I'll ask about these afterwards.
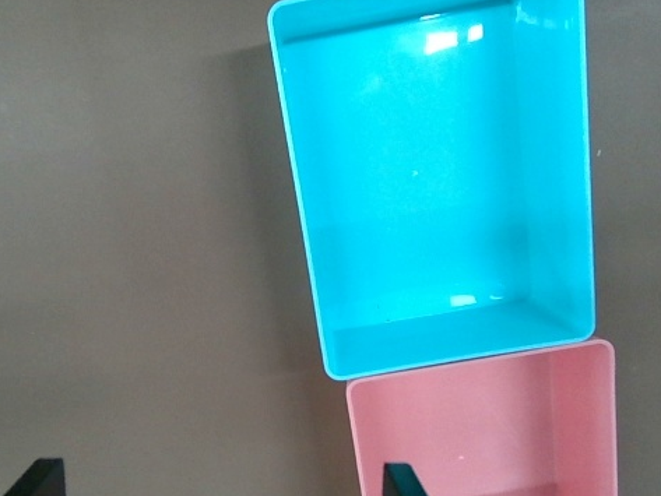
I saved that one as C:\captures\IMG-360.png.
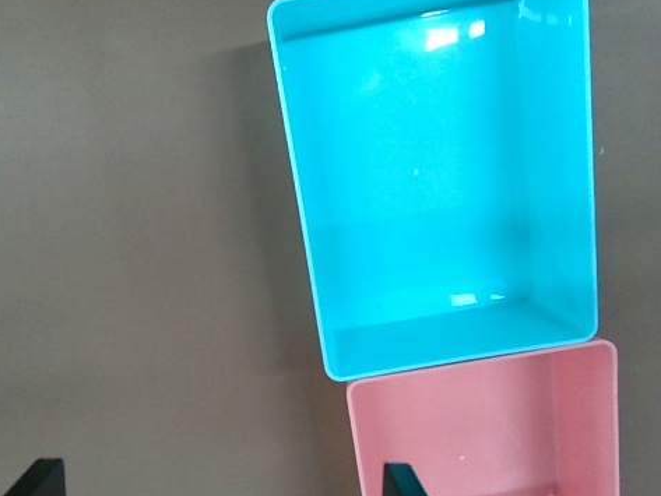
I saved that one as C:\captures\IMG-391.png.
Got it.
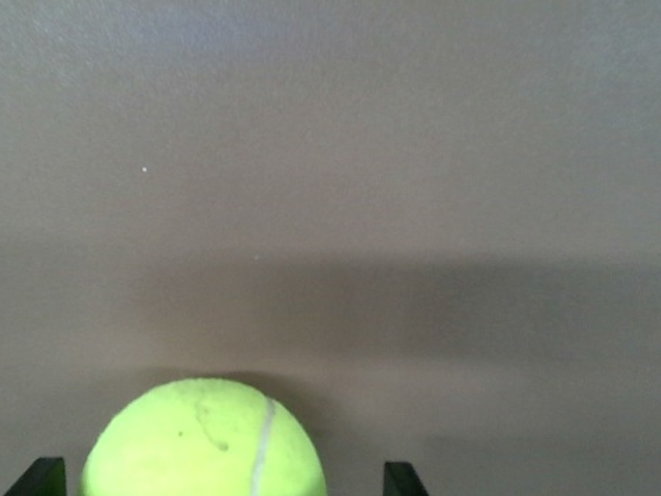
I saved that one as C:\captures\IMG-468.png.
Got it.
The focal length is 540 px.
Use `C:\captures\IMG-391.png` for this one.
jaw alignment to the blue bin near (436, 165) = 18.3 centimetres right, then 12.6 centimetres up.
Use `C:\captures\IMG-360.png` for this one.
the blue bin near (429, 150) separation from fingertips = 44.6 centimetres.
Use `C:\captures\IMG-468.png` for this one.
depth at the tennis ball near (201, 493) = 13.0 centimetres.
